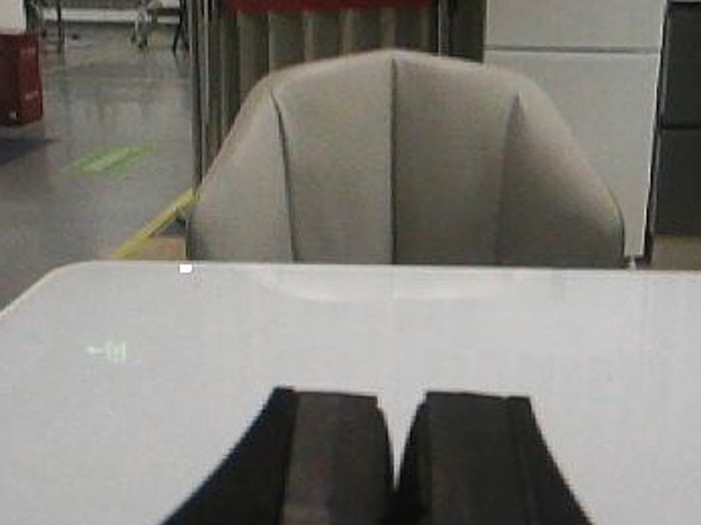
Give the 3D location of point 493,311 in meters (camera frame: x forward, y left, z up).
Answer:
(0.801, -0.117, -0.040)

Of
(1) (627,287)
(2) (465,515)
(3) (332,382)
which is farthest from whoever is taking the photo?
(1) (627,287)

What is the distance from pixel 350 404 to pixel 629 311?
0.72m

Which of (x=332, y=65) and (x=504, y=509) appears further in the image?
(x=332, y=65)

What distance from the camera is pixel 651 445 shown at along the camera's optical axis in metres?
0.58

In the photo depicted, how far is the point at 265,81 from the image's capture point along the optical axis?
1.18 m

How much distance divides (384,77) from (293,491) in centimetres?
110.8

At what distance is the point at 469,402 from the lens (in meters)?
0.11

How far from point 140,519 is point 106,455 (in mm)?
79

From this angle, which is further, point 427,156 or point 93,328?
point 427,156

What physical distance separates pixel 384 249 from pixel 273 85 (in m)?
0.23

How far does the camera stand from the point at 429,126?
115.8 cm

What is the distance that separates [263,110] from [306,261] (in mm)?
180

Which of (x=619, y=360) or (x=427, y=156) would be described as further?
(x=427, y=156)

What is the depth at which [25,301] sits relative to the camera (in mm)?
841

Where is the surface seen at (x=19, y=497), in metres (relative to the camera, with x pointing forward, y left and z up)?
(0.544, 0.176, -0.125)

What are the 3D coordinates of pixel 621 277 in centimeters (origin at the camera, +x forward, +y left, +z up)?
(87.7, -24.2, -1.4)

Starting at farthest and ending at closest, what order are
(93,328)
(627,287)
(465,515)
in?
(627,287) → (93,328) → (465,515)

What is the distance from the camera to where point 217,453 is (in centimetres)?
58.3

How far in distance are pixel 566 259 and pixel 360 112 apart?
296 millimetres

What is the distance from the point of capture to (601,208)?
3.499ft

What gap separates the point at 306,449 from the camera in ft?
0.33

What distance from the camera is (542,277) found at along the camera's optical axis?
0.88 metres
